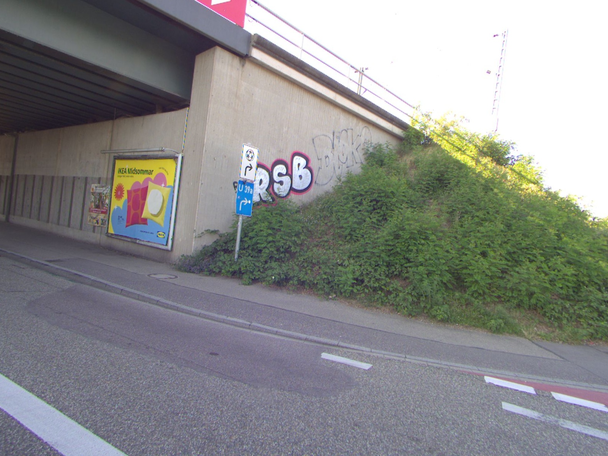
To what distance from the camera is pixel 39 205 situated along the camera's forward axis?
16.9 meters

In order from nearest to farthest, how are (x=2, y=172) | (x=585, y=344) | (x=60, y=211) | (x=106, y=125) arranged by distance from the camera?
(x=585, y=344)
(x=106, y=125)
(x=60, y=211)
(x=2, y=172)

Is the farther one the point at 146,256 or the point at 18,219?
the point at 18,219

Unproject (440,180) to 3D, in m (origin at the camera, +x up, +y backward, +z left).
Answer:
(1.57, -13.18, -4.73)

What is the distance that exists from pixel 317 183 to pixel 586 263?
829cm

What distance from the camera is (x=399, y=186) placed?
11.9m

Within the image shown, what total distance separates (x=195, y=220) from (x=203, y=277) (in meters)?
1.90

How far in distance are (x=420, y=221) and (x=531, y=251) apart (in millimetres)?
2589

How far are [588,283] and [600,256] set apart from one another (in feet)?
3.65

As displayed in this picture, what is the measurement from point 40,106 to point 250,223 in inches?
411

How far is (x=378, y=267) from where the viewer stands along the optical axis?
8.90 m

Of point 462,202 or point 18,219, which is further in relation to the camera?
point 18,219

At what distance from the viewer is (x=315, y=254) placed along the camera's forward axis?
30.2ft

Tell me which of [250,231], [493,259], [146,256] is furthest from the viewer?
[146,256]

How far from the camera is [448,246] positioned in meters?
8.59

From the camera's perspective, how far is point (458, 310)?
25.8 ft

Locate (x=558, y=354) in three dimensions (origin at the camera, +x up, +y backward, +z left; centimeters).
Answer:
(-211, -654, -439)

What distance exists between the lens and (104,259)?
10.4 m

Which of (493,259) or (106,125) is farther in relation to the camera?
(106,125)

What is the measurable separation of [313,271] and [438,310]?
9.99 feet

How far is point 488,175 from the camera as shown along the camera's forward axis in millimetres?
12594

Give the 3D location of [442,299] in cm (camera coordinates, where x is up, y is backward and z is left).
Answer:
(-144, -789, -291)

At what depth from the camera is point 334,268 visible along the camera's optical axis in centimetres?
882
